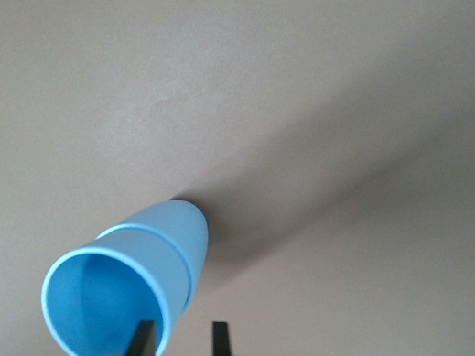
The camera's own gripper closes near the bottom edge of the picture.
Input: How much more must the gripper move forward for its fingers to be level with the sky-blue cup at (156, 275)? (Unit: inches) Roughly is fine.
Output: 1
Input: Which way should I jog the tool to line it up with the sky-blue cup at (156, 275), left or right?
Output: left
